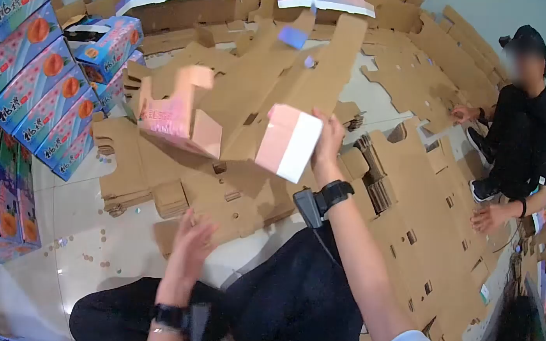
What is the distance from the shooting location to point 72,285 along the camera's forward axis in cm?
43.0

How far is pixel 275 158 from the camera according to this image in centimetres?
38.5

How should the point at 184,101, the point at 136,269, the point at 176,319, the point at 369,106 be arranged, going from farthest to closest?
the point at 369,106 → the point at 136,269 → the point at 184,101 → the point at 176,319

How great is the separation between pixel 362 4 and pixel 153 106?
114.5cm

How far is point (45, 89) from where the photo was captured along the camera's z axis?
33.3 centimetres

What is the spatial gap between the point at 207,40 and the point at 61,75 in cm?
49.6

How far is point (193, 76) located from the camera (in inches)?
14.77

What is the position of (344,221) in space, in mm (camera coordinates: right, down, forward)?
(116, 82, 370)

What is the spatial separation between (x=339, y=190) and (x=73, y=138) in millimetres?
683

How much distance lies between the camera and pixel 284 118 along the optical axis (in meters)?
0.362

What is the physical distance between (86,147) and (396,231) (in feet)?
3.081

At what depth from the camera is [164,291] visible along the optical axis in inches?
11.87

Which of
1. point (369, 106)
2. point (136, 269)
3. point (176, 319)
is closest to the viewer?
point (176, 319)

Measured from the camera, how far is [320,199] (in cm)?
40.0

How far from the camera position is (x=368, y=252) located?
1.083 ft

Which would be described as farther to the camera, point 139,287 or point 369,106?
point 369,106

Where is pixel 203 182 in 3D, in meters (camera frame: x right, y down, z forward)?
(-0.177, 0.032, 0.594)

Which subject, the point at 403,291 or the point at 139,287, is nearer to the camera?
the point at 139,287

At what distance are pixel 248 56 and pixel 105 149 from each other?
0.566 metres

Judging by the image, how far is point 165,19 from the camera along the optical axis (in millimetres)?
816

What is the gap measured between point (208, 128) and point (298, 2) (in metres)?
0.834

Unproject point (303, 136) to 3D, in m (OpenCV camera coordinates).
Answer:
(0.047, -0.052, 0.361)
